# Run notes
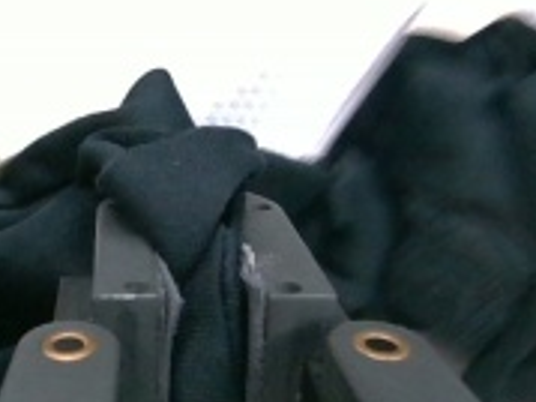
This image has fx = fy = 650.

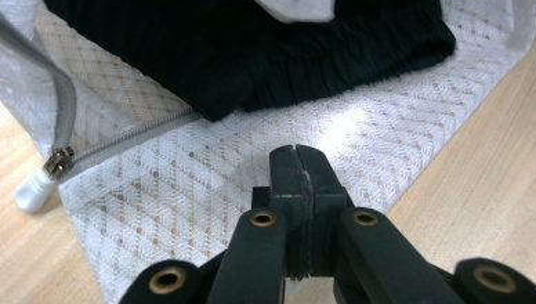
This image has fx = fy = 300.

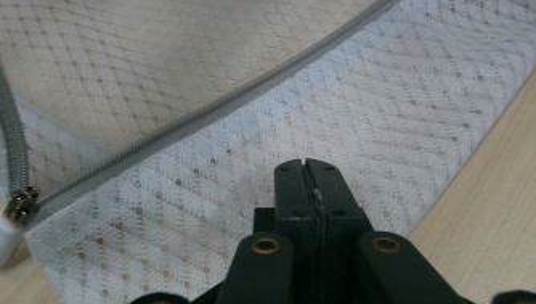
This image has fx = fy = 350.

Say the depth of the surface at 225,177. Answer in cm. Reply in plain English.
The surface at 225,177 has a depth from the camera of 10.8cm.

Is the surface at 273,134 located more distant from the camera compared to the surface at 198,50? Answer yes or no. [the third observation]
No.

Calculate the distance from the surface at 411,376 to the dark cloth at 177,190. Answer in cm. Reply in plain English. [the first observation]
A string stretched from the surface at 411,376 to the dark cloth at 177,190 would measure 4.3cm.

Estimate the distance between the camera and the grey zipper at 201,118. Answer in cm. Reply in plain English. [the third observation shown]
From the lens, the grey zipper at 201,118 is about 12.5cm away.

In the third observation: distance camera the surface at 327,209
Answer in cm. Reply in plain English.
The photo places the surface at 327,209 at a depth of 7.1cm.

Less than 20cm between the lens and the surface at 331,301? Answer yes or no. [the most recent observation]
Yes.

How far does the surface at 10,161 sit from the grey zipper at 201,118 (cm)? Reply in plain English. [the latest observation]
Straight-line distance, the grey zipper at 201,118 to the surface at 10,161: 5.9cm.

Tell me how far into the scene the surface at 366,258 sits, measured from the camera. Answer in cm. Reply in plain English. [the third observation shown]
Measured from the camera, the surface at 366,258 is 6.0cm away.

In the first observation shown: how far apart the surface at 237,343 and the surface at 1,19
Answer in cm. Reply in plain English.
In the real scene, the surface at 237,343 and the surface at 1,19 are separated by 29.9cm, point to point.

